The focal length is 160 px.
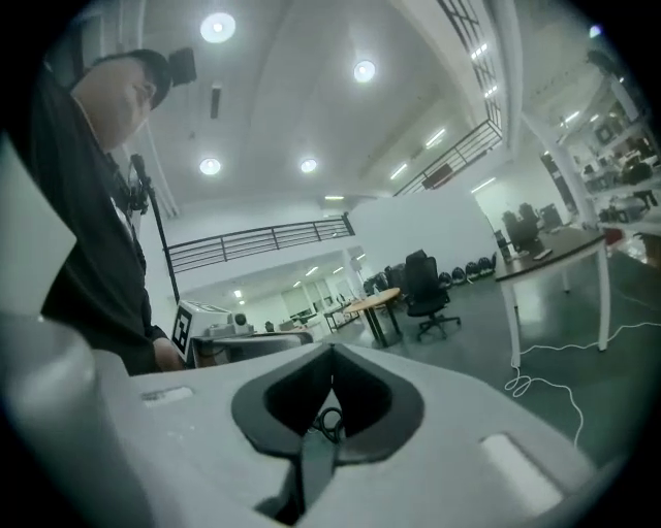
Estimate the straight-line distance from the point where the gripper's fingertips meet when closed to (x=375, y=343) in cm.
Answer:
263.1

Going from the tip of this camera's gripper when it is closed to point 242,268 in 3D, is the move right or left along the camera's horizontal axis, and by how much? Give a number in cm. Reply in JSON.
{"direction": "left", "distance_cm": 224.9}

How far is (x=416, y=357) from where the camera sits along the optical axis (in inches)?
58.51

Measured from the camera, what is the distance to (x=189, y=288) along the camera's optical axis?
280.0cm

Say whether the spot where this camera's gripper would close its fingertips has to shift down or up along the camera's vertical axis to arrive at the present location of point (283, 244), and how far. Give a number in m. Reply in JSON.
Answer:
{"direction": "up", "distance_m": 0.576}

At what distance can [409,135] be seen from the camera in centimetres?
408.7

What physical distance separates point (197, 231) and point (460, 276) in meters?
6.51

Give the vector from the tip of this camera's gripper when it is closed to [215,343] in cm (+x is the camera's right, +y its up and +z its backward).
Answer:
(-12.9, -4.0, -3.6)

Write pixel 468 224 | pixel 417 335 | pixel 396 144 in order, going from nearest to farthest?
pixel 417 335, pixel 468 224, pixel 396 144

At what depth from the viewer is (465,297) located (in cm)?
230.3

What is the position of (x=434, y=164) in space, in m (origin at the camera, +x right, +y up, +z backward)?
(3.271, 3.218, -4.023)

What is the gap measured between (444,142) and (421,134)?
2.792 feet

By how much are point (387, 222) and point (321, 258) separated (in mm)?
2270

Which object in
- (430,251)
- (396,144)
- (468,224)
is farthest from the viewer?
(396,144)

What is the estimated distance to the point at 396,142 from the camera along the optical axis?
433.9cm

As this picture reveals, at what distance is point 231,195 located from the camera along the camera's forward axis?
12.578 feet

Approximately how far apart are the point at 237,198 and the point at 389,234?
4.65 m

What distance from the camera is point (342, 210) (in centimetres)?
565.4

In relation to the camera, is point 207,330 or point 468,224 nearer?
point 207,330

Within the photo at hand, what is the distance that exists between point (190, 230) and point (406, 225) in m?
5.66

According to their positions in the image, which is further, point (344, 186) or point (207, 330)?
point (344, 186)

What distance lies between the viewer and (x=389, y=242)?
4340 mm

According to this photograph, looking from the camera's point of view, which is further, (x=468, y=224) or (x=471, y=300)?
(x=468, y=224)

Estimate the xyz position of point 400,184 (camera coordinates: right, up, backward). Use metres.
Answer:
(2.473, 2.946, -5.141)

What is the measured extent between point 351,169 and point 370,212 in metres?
1.72

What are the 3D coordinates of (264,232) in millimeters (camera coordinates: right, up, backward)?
(-1895, 862, -4074)

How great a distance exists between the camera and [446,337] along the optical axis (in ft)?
5.06
